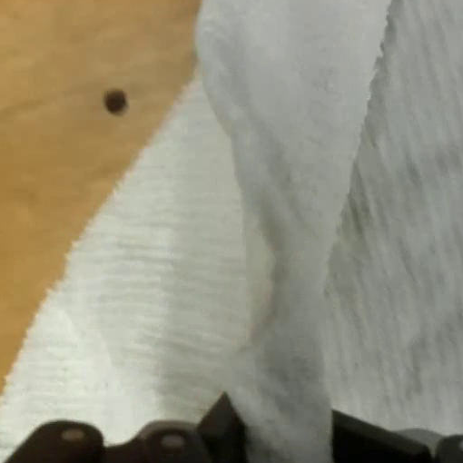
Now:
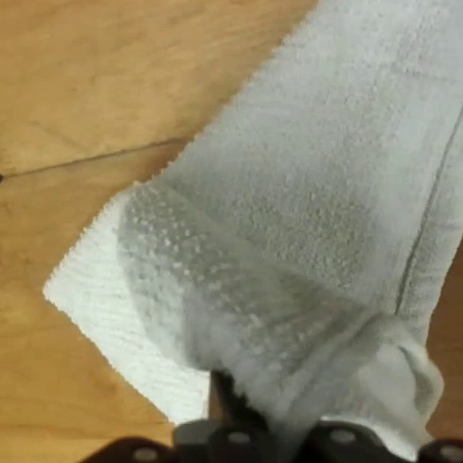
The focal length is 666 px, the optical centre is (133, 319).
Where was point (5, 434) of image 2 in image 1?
hidden
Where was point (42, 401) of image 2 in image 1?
hidden
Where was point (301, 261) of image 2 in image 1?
out of view
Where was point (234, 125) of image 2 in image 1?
out of view
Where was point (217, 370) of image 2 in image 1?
moved
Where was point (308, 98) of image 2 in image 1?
out of view
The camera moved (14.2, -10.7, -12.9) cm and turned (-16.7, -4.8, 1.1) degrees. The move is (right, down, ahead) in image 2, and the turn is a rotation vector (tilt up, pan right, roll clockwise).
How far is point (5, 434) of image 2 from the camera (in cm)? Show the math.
In image 1: hidden, so can't triangulate
Depth by eye ≈ 40.5 cm
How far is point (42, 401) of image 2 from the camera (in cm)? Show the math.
In image 1: hidden, so can't triangulate
Depth by eye ≈ 38.1 cm
